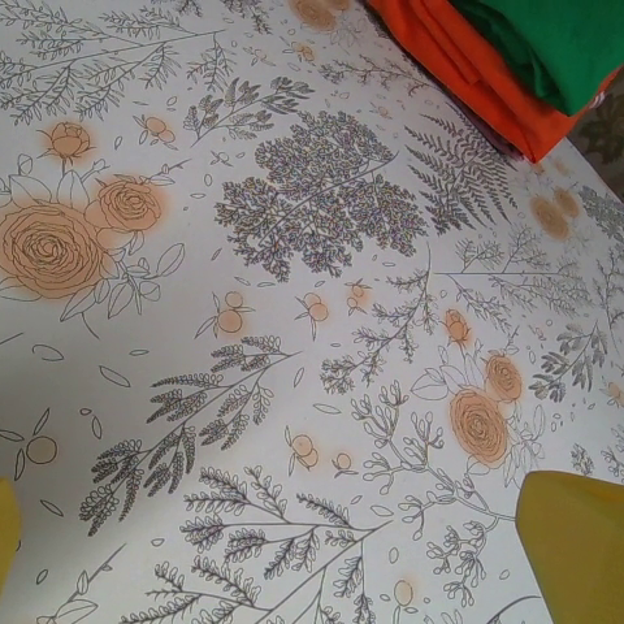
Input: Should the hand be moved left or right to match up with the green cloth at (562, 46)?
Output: The green cloth at (562, 46)? right.
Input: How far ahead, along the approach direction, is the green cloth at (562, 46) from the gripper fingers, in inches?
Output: Approx. 12.1in.
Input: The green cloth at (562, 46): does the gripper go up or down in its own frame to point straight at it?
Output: You'd move up.
